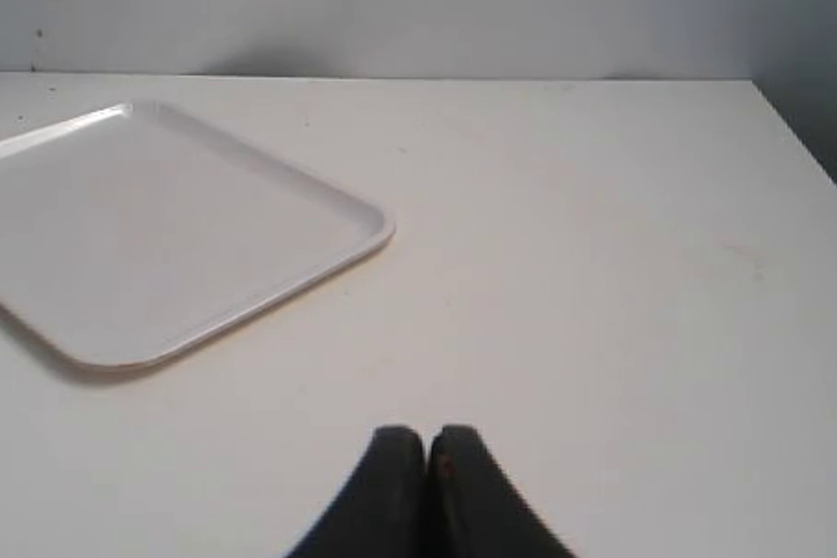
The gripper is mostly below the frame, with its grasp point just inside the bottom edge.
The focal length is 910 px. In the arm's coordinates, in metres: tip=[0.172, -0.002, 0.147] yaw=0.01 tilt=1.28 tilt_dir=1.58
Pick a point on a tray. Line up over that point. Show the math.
Tray: at (128, 229)
Going straight down, the gripper lands: below the picture
Gap right in the picture ≈ -0.156 m
Gap up in the picture ≈ 0.357 m
Picture right, in the arm's axes = (cos(yaw), sin(yaw)) = (cos(0.01), sin(0.01)) = (1.000, 0.010)
Picture up, in the arm's axes = (-sin(yaw), cos(yaw)) = (-0.010, 1.000)
Move = gap right * picture right + gap up * picture up = -0.156 * (1.000, 0.010) + 0.357 * (-0.010, 1.000) = (-0.160, 0.355) m
Target = tip + move = (0.172, -0.002) + (-0.160, 0.355) = (0.012, 0.353) m
Length of the move = sqrt((-0.160)^2 + 0.355^2) = 0.389 m
Lined up to begin with (within 0.02 m)? 0.389 >= 0.02, so no
